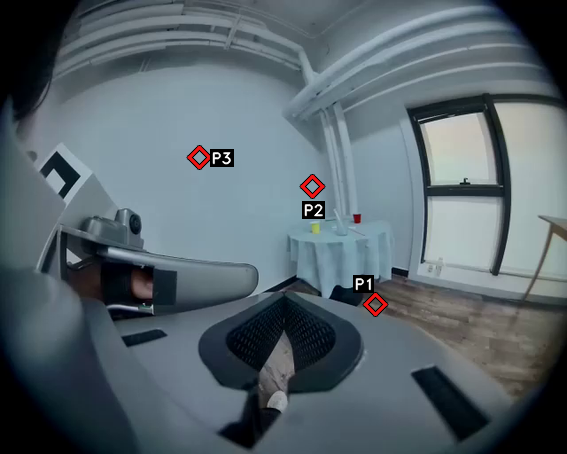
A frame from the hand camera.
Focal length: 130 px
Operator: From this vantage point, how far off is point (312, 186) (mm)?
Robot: 1603 millimetres
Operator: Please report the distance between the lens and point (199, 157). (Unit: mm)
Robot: 888 millimetres
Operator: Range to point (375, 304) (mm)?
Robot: 935 millimetres
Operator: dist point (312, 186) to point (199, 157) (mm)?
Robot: 1240 millimetres
